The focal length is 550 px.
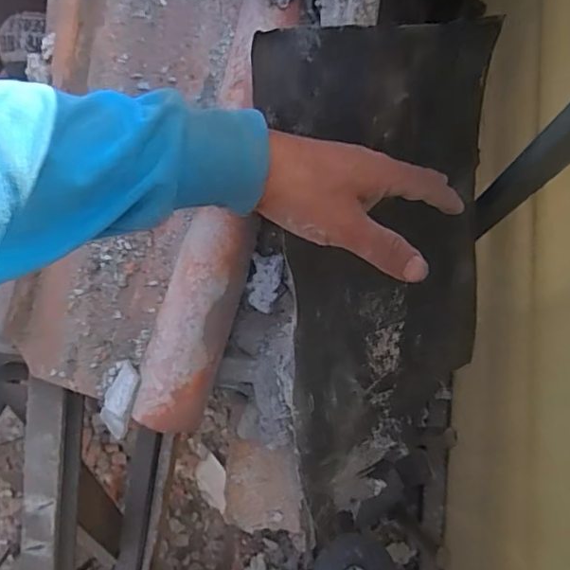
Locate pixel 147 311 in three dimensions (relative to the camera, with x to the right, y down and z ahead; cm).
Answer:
(-13.6, 2.6, 54.5)

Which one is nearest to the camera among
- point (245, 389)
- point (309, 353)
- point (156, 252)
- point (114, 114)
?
point (114, 114)

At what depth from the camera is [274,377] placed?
0.537 metres

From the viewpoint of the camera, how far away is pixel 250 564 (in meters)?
0.761

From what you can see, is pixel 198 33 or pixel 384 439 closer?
pixel 198 33

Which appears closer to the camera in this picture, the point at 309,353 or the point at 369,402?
the point at 309,353

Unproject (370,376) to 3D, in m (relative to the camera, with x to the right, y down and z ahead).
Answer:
(0.078, 0.083, 0.504)

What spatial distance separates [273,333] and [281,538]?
1.294ft

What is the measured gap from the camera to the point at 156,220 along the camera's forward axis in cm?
30.9

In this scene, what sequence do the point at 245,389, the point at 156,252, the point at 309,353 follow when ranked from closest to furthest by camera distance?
the point at 309,353, the point at 156,252, the point at 245,389

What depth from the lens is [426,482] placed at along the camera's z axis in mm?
801

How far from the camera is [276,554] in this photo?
779 millimetres

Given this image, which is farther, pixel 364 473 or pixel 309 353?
pixel 364 473

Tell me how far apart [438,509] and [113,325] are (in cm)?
55.9

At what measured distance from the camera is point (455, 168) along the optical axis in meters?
0.470

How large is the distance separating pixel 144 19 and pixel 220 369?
337 millimetres

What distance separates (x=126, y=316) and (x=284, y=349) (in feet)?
0.525

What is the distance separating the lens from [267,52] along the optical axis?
351 mm

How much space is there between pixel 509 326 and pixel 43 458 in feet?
1.804

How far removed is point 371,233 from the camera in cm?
33.0

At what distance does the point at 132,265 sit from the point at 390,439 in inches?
12.67

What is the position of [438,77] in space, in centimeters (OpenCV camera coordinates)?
(11.7, -15.8, 41.9)

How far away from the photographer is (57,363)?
556mm
